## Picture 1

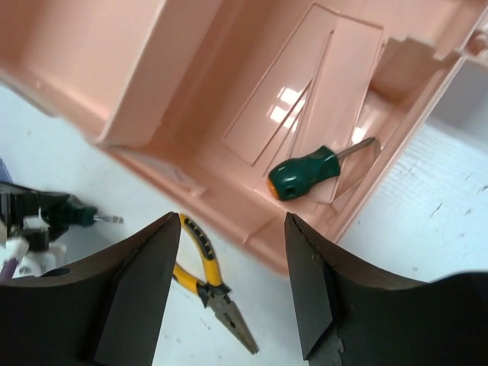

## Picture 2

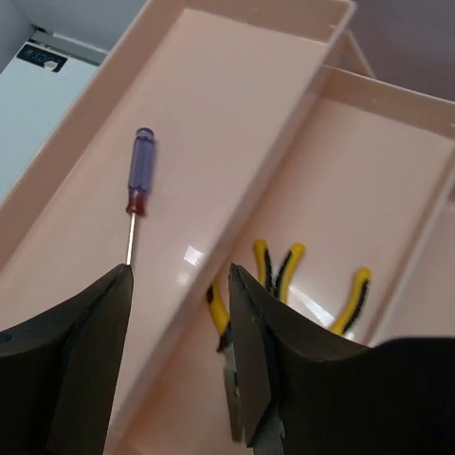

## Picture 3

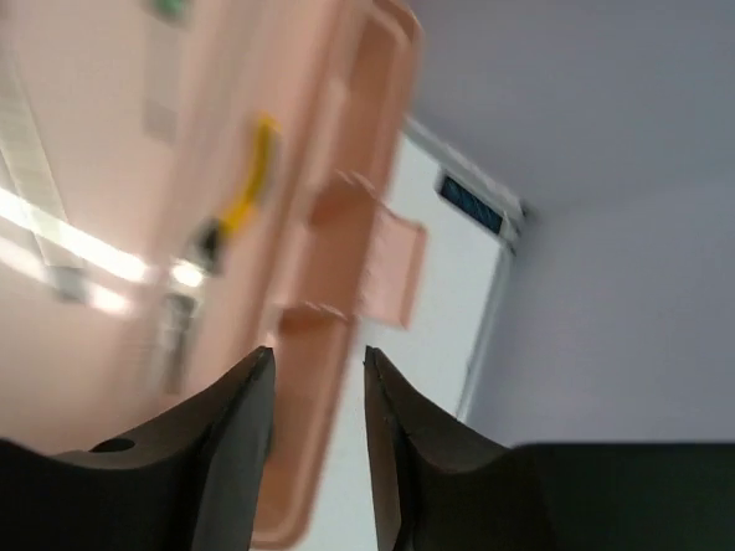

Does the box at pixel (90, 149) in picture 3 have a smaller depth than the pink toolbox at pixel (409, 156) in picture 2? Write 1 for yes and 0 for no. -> 1
